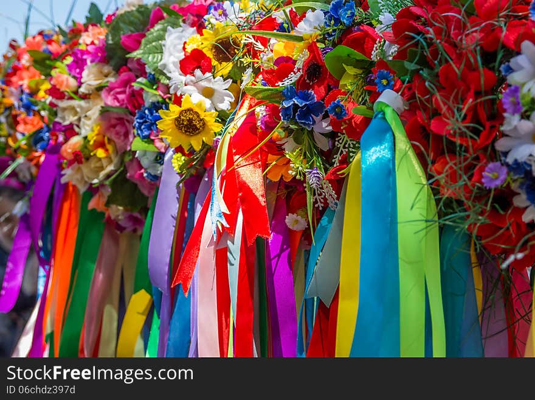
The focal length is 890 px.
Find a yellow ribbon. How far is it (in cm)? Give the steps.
Pixel: (349, 262)
Endpoints: (343, 355), (358, 154)
Size in the image = √((358 − 343)² + (355 − 154)²) = 202 px
Actual size ≈ 17.2 cm
Distance from the camera = focal length × actual size / size in the image = 890 × 17.2 / 202 = 75.8 cm
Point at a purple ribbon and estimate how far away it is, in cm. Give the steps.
Pixel: (164, 243)
Endpoints: (158, 355), (169, 148)
Size in the image = √((169 − 158)² + (355 − 148)²) = 207 px
Actual size ≈ 22.9 cm
Distance from the camera = focal length × actual size / size in the image = 890 × 22.9 / 207 = 98.5 cm
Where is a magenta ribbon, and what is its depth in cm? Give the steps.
Pixel: (281, 285)
Endpoints: (278, 197), (284, 355)
Size in the image = √((284 − 278)² + (355 − 197)²) = 158 px
Actual size ≈ 15.6 cm
Distance from the camera = focal length × actual size / size in the image = 890 × 15.6 / 158 = 87.9 cm
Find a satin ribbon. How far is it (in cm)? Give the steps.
Pixel: (416, 246)
Endpoints: (386, 103), (423, 355)
Size in the image = √((423 − 386)² + (355 − 103)²) = 255 px
Actual size ≈ 20.7 cm
Distance from the camera = focal length × actual size / size in the image = 890 × 20.7 / 255 = 72.2 cm
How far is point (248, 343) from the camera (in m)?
0.860
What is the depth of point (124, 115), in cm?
105.4
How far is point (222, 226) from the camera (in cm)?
86.3
